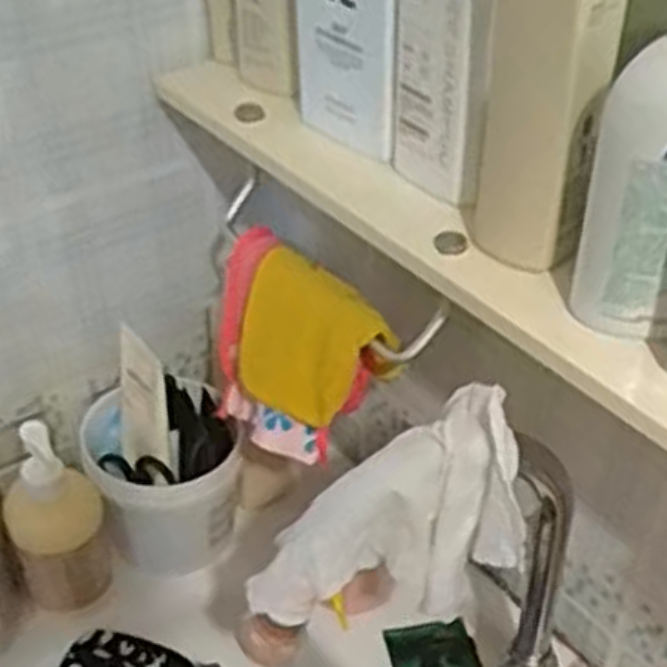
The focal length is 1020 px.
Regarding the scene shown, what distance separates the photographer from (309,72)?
2.231 feet

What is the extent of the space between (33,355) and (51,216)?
4.58 inches

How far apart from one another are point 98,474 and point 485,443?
0.39m

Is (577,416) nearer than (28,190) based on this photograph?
Yes

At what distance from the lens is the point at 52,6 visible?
0.74 m

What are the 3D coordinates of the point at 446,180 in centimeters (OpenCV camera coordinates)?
(6.6, -8.6, 61.5)

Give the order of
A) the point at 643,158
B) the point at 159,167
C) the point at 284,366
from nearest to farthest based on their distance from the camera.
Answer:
the point at 643,158, the point at 284,366, the point at 159,167

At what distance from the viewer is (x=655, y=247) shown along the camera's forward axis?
1.592 feet

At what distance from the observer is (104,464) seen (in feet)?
2.68

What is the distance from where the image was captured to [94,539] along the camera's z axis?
0.79 meters

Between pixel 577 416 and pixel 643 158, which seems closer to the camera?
pixel 643 158

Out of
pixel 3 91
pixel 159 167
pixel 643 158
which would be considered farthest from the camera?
pixel 159 167

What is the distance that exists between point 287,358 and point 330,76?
0.567ft

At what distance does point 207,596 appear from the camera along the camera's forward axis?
89.0 cm

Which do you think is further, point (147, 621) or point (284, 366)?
point (147, 621)

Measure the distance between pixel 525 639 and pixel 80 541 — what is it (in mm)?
349

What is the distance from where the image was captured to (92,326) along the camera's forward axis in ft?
2.84

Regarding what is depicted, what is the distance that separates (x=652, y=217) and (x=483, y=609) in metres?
0.44

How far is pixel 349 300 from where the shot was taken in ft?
2.18

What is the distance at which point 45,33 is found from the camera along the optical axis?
74.1 cm

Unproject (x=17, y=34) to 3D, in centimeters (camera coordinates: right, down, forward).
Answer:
(-20.2, -18.7, 72.5)

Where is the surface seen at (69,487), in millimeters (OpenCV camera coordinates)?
(-198, 118, 776)

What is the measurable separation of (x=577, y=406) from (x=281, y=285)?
0.21 metres
